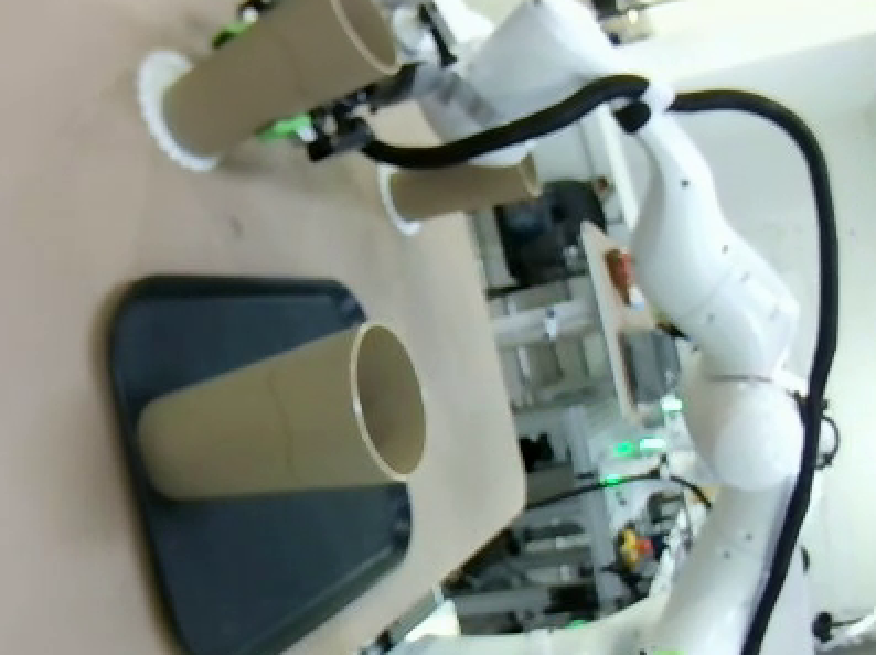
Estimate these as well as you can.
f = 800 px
**100 mm: is the tan cup near 325,413 wider than that?**
no

**What's the end-to-end length of the tan cup near 325,413? Answer in millimetres. Digits only.**
167

